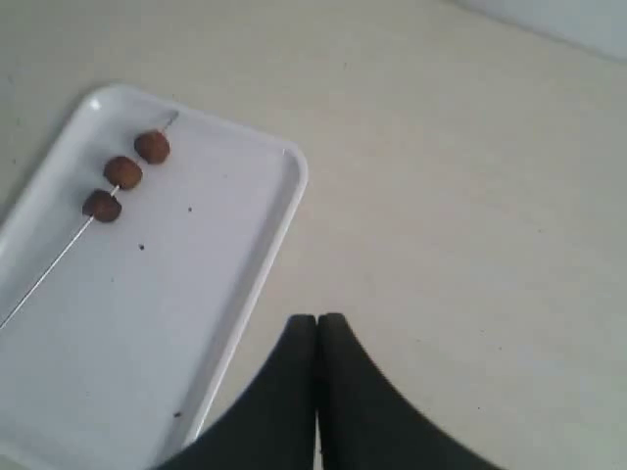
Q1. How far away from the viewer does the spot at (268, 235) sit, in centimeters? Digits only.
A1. 35

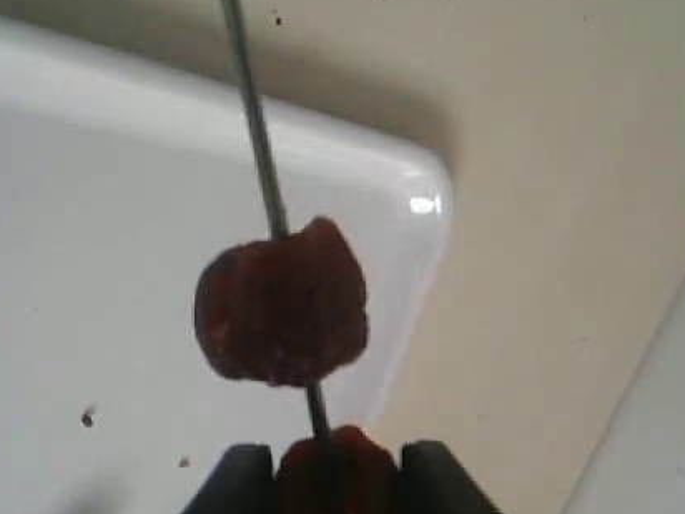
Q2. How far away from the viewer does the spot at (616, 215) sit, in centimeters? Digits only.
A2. 37

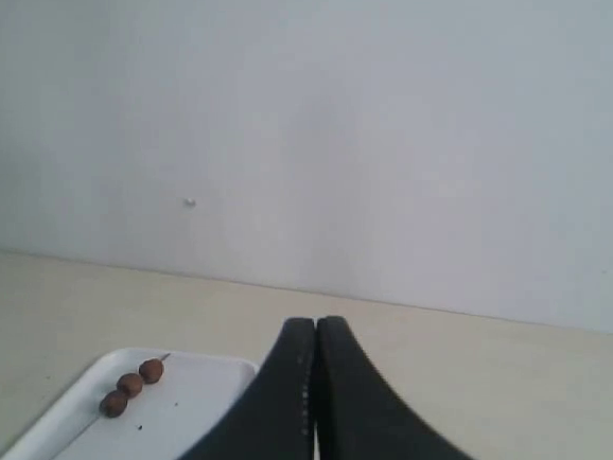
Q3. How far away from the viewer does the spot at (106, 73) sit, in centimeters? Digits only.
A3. 71

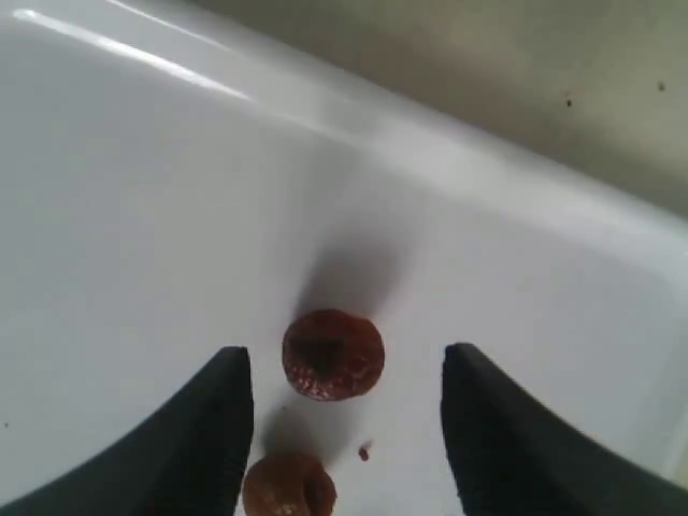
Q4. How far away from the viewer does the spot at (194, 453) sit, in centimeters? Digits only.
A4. 8

